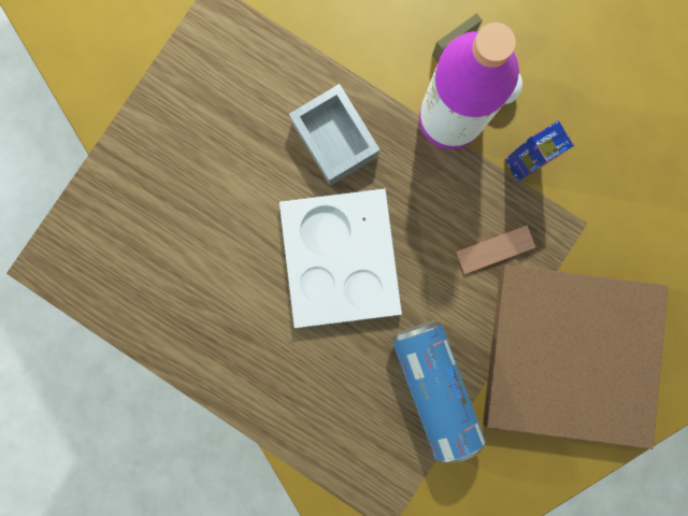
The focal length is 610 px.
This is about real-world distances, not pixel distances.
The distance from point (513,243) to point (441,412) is 19 centimetres.
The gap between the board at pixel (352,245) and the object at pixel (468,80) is 7 centimetres.
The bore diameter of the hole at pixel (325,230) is 5 centimetres.
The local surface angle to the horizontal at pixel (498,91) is 61 deg.
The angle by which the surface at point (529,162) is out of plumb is 0 deg.
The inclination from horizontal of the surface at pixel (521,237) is 0 deg.
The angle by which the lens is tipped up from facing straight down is 4 deg.
